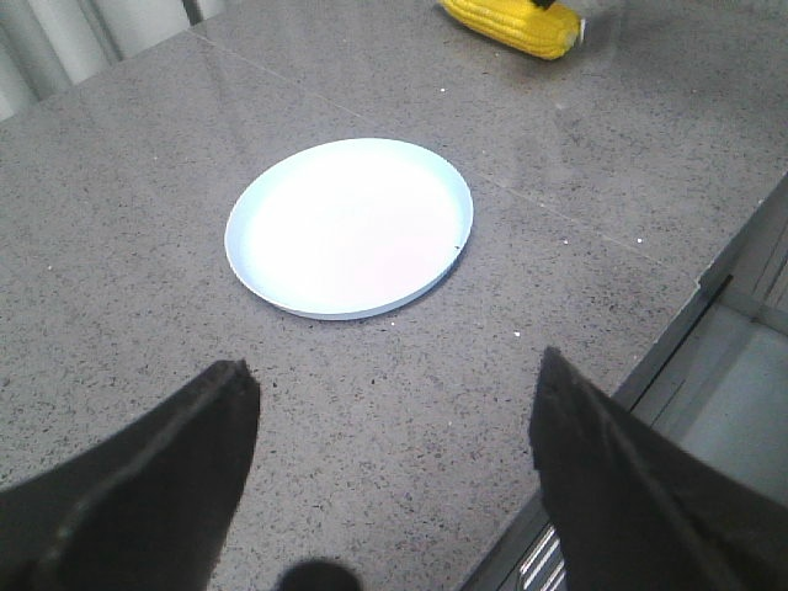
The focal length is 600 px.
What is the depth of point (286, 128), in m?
0.56
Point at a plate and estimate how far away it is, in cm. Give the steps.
Location: (351, 227)
Endpoints: (225, 250), (472, 209)
Apparent span = sqrt((472 - 225)^2 + (250 - 209)^2) = 250 px
Real span ≈ 18.1 cm
Distance = focal length * real span / apparent span = 600 * 18.1 / 250 = 43.4 cm
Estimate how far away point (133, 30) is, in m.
0.72
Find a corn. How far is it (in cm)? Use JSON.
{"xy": [546, 33], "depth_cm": 56.9}
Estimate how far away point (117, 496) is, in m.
0.07
